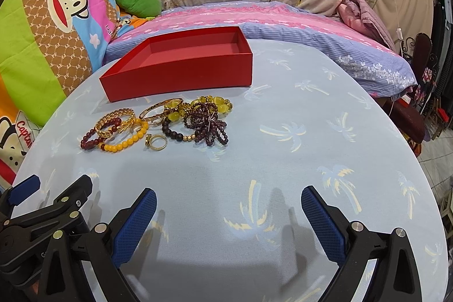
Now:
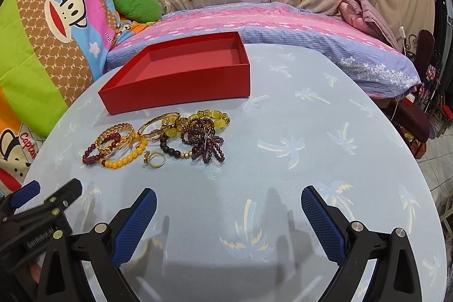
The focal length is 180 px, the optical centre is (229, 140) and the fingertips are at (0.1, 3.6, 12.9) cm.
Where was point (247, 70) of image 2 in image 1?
[249, 60]
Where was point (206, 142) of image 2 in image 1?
[209, 124]
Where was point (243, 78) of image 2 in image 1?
[245, 67]
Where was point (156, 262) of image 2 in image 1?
[157, 248]
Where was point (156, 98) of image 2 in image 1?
[157, 85]
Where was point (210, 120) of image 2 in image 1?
[213, 104]
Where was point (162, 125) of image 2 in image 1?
[164, 109]
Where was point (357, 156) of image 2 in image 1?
[357, 143]
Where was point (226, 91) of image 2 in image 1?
[228, 79]
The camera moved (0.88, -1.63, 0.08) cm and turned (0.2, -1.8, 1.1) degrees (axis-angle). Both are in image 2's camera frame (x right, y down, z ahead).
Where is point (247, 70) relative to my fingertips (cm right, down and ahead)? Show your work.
In image 1: (249, 60)
Lens distortion: too large to triangulate
Depth by eye ~ 21.8 cm
Right of the camera ~ 2.3 cm
Down from the camera ~ -8.9 cm
From the fingertips = (right, down, depth) - fingertips = (2.3, -8.9, 21.8) - (0.1, 3.6, 12.9) = (2.2, -12.5, 8.9) cm
If I closed now, would that point be between the fingertips? no
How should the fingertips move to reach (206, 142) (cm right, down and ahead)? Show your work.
In image 1: (209, 124)
Lens distortion: small
Without the rotation = (209, 124) rotated by (-0.2, 1.8, -1.1) degrees = (214, 125)
Disparity in y = 125 - 142 = -17 px
Pixels from centre = 125 - 140 = -15 px
Depth = (focal length * move down - pixels from centre * move ahead) / disparity = (180 * (-1.63) - (-15) * 0.08) / (-17) = (-293.4 - (-1.2)) / (-17) = -292.2 / (-17) = 17.2 cm
Right of the camera = (x - centre x) * depth / focal length = (206 - 229) * 17.2 / 180 = -2.2 cm
Down from the camera = (y - centre y) * depth / focal length = (142 - 140) * 17.2 / 180 = 0.2 cm
From the fingertips = (right, down, depth) - fingertips = (-2.2, 0.2, 17.2) - (0.1, 3.6, 12.9) = (-2.3, -3.4, 4.3) cm
If I closed now, would that point be between the fingertips? no
